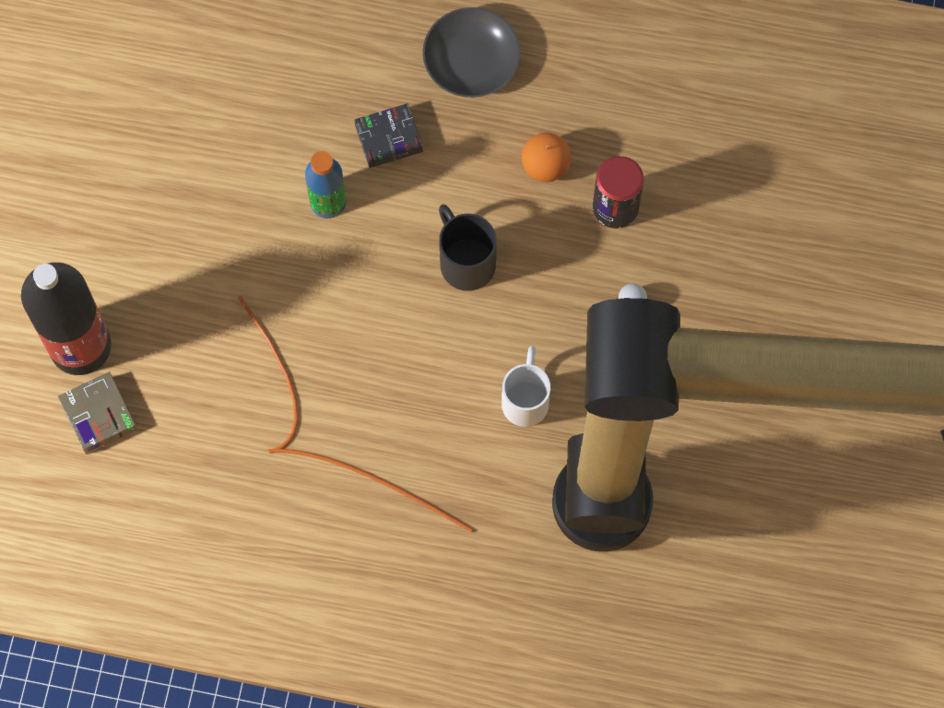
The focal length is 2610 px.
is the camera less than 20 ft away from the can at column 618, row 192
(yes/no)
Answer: Yes
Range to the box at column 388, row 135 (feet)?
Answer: 12.2 ft from the camera.
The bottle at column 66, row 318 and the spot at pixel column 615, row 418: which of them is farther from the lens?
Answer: The bottle at column 66, row 318.
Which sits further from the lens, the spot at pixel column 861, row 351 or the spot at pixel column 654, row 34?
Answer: The spot at pixel column 654, row 34 is further away.
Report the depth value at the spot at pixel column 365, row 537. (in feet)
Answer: That's 11.8 ft.
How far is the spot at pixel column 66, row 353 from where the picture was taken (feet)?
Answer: Around 11.7 ft.
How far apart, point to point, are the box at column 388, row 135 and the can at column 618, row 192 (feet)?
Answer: About 1.2 ft, straight-line.
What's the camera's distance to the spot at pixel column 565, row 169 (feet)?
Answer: The camera is 12.1 ft from the spot at pixel column 565, row 169.
